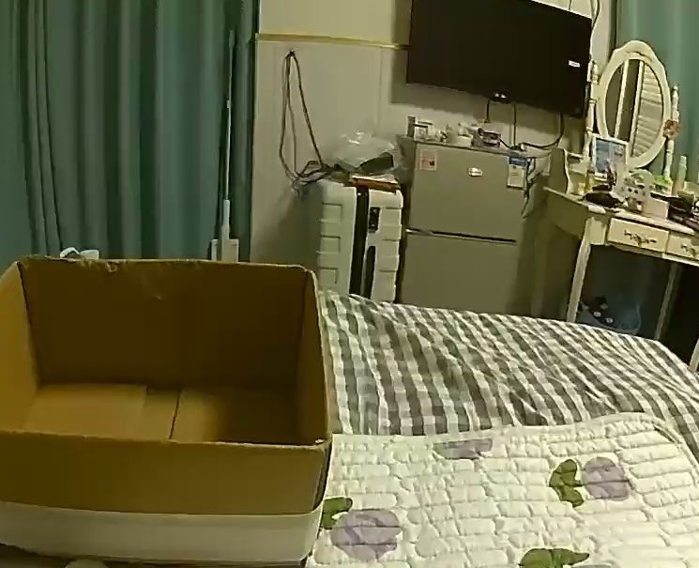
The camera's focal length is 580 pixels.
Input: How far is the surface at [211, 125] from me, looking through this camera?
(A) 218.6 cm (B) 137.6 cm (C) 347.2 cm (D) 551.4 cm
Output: A
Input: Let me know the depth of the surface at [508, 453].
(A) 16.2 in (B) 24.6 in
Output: A
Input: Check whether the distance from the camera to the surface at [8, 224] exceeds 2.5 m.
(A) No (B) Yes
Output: A
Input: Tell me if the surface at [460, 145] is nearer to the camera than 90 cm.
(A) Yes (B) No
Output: B
